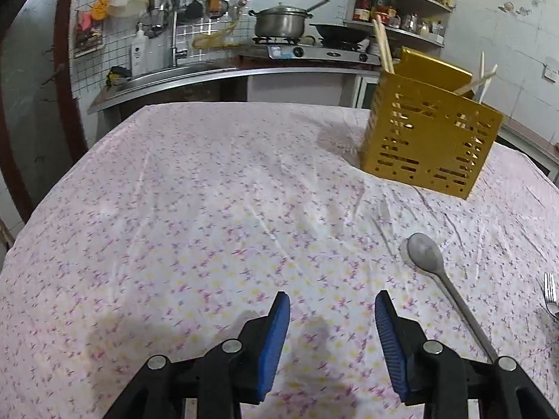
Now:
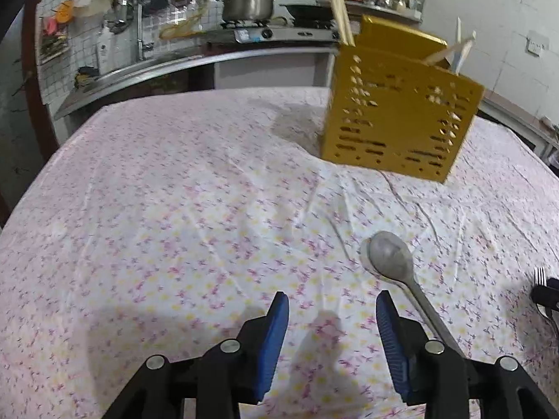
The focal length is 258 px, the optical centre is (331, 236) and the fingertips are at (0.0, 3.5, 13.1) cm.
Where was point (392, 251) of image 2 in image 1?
[425, 250]
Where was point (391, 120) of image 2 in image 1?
[424, 141]
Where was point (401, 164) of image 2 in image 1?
[430, 180]
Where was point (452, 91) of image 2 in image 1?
[476, 118]
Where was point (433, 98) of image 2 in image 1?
[459, 124]
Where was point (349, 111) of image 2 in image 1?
[388, 131]
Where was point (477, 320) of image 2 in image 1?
[495, 311]
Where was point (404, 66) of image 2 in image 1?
[438, 95]
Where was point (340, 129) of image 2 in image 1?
[381, 147]
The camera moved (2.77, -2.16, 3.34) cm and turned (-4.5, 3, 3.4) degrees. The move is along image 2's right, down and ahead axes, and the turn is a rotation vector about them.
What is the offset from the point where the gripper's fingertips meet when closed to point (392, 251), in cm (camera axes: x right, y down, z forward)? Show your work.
Same point in image 1: (425, 250)
Lens distortion: small
Without the rotation = (425, 250) rotated by (4.5, -3, -3.4) degrees = (410, 225)
Parallax in y = 225 - 251 = -26 px
Pixels from centre = 225 - 236 = -11 px
Depth = (focal length × move down - pixels from centre × move ahead) / parallax = (258 × (-2.16) - (-11) × 3.34) / (-26) = (-557.28 - (-36.74)) / (-26) = -520.54 / (-26) = 20.0 cm
Right of the camera ≈ 4.8 cm
Down from the camera ≈ 1.3 cm
From the fingertips = (right, down, depth) - fingertips = (4.8, 1.3, 20.0) - (0.0, 3.5, 13.1) = (4.8, -2.2, 6.9) cm
Between the fingers? no
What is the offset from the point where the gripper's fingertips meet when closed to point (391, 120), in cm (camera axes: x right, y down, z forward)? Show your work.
Same point in image 1: (424, 141)
Lens distortion: too large to triangulate
Depth ≈ 23.3 cm
Right of the camera ≈ 6.0 cm
Down from the camera ≈ -11.5 cm
From the fingertips = (right, down, depth) - fingertips = (6.0, -11.5, 23.3) - (0.0, 3.5, 13.1) = (6.0, -15.0, 10.2) cm
Between the fingers? no
